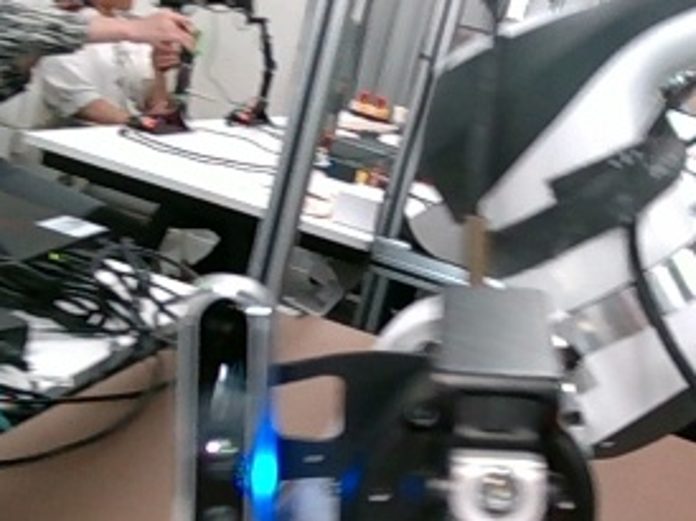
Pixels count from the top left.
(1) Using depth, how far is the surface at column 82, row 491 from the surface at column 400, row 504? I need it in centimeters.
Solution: 52.9 cm.
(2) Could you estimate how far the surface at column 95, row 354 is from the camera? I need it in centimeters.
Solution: 101.4 cm.
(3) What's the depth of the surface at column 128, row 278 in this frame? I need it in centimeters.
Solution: 120.4 cm.
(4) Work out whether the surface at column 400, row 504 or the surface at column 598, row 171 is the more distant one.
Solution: The surface at column 598, row 171.
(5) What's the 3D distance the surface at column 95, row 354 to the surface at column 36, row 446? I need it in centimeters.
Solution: 21.2 cm.
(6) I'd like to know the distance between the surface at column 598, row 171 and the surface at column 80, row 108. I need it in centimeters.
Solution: 274.3 cm.
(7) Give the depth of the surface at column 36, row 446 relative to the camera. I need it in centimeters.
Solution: 80.8 cm.
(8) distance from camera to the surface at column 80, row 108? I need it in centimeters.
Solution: 293.8 cm.
